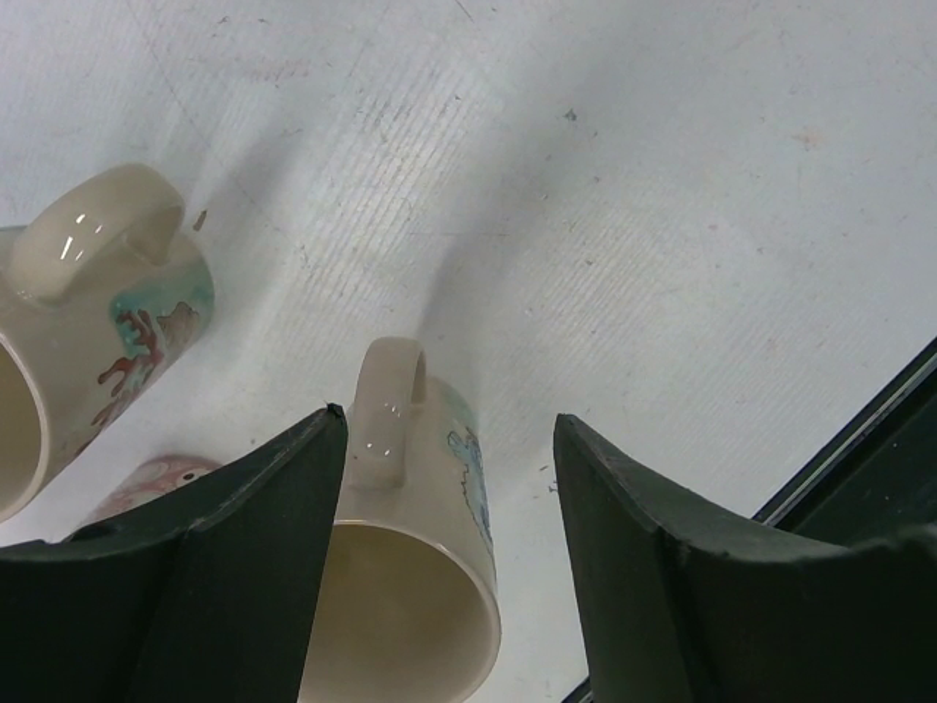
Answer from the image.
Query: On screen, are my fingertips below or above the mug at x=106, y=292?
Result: below
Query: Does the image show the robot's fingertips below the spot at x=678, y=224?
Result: yes
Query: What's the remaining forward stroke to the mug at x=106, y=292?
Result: ~6.5 cm
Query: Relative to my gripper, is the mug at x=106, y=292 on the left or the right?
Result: left
